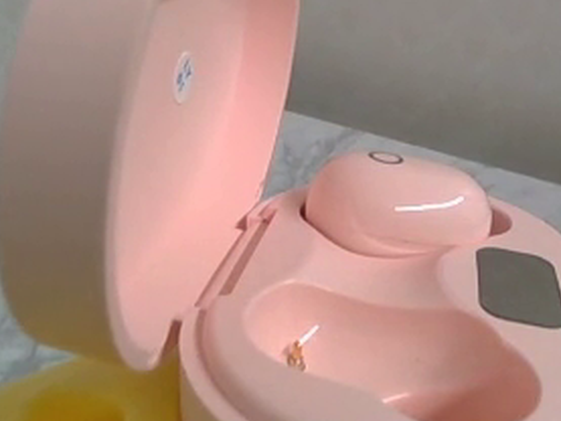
the surface at (357, 43)/the surface at (434, 304) closer to camera - The surface at (434, 304).
camera range to the seated earbud @ (395, 203) - 3 inches.
the surface at (359, 191) camera depth - 3 inches.
the surface at (169, 235) depth - 3 inches.
depth of the surface at (383, 227) - 3 inches.
viewer distance to the surface at (379, 361) - 3 inches.
